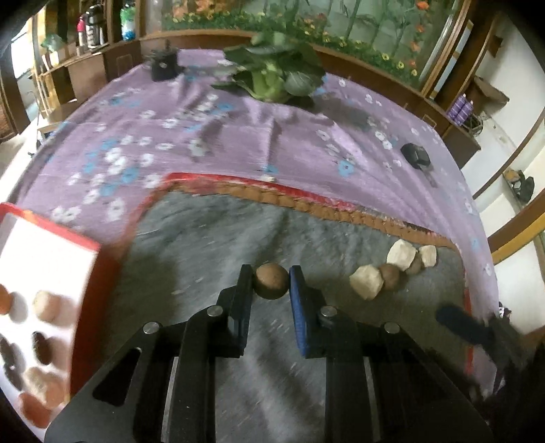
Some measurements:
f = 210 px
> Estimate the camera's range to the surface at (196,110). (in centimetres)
25.7 centimetres
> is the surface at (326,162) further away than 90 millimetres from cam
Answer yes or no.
Yes
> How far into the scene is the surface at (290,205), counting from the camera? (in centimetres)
18.3 centimetres
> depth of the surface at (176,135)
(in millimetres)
222 millimetres
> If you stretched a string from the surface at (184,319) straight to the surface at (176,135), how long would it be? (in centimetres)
20.6 centimetres
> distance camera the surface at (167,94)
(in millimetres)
274 millimetres
